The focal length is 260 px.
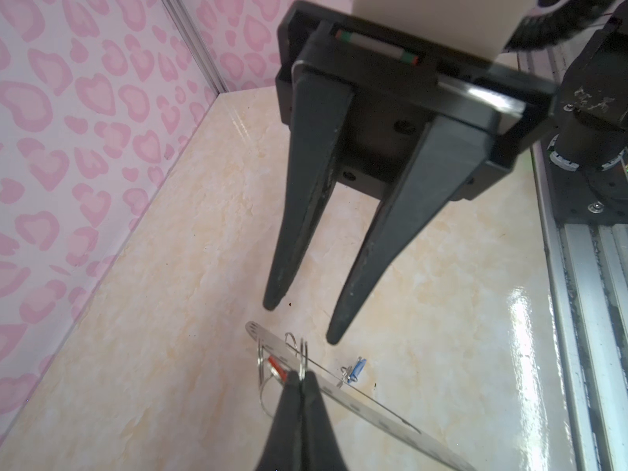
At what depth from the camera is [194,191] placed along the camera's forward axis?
0.56m

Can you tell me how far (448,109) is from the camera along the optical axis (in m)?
0.09

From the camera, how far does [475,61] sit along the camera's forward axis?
9.0cm

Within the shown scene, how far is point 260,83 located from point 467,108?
802 mm

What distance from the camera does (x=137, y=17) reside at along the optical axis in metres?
0.56

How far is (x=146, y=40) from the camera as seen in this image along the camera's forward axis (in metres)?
0.58

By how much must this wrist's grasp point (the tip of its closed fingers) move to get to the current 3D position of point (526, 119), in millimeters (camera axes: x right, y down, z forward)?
(79, -88, 1)

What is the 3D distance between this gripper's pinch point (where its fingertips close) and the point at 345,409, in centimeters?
24.6

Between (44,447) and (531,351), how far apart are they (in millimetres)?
649

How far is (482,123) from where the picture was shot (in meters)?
0.09

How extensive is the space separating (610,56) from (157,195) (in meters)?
0.72

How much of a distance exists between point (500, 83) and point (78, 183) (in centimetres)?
64.9

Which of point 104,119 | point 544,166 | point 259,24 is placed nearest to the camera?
point 544,166

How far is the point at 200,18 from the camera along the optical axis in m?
0.65

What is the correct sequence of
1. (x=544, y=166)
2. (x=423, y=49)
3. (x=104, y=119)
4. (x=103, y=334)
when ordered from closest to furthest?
(x=423, y=49)
(x=544, y=166)
(x=103, y=334)
(x=104, y=119)

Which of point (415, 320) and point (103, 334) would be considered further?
point (103, 334)

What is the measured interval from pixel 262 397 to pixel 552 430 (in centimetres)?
29.1

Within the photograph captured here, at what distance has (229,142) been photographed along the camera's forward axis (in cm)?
62.1

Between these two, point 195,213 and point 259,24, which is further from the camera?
point 259,24

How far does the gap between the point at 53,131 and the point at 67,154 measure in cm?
3.8

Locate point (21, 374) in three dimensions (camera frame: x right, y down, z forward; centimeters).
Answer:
(-50.2, 22.3, 42.2)

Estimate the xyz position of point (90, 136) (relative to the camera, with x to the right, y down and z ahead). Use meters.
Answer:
(-0.442, -0.182, 0.494)

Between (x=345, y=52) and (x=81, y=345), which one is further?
(x=81, y=345)

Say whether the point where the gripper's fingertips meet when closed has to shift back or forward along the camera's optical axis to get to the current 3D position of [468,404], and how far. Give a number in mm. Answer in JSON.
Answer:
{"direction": "forward", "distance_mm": 182}

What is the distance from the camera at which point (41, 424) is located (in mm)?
382

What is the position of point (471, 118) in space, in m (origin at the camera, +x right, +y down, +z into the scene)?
(0.050, -0.035, 0.087)

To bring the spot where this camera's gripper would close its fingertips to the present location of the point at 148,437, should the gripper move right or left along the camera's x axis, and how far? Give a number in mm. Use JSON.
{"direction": "left", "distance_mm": 211}
